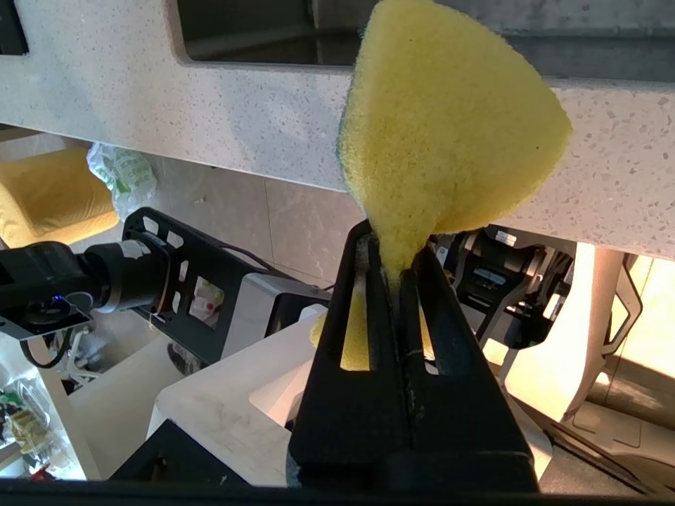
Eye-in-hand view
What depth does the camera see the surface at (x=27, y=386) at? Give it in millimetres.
Roughly 1296 millimetres.
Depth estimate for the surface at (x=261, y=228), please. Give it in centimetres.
About 174.4 centimetres from the camera.
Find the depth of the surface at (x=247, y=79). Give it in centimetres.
Around 41.7 centimetres.
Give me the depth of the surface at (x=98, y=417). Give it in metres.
Close to 1.662 metres.
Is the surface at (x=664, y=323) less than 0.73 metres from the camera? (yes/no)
no
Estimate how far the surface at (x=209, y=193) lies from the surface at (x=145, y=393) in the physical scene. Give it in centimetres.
Estimated: 84.1 centimetres.
